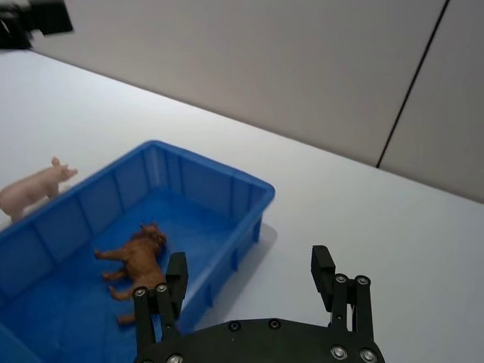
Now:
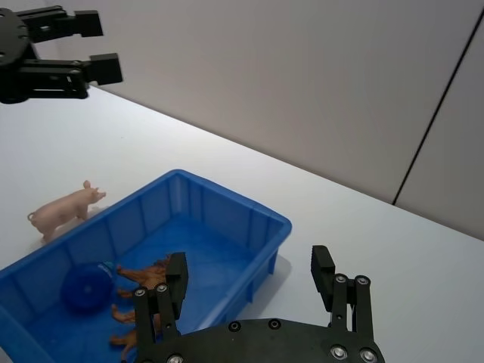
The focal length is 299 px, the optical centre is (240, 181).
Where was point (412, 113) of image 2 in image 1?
[393, 71]
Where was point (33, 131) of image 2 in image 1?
out of view
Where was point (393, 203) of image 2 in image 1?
[377, 165]
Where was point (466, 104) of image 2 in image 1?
[446, 58]
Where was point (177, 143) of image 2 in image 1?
[151, 114]
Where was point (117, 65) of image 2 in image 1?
[65, 12]
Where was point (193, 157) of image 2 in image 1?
[169, 129]
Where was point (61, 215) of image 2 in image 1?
[29, 195]
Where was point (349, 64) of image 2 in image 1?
[328, 20]
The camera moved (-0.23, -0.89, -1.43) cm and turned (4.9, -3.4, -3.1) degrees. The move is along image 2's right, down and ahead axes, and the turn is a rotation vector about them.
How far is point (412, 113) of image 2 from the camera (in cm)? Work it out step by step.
Same point in image 1: (393, 71)
Lens distortion: small
Without the rotation = (393, 71) rotated by (-4.9, 3.4, 3.1) degrees = (417, 105)
Disparity in y = 105 - 113 = -8 px, too small to triangulate
Depth by eye: about 41.4 cm
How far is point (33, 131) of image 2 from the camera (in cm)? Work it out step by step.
Same point in image 1: out of view, so can't triangulate
Depth by eye: about 59.5 cm
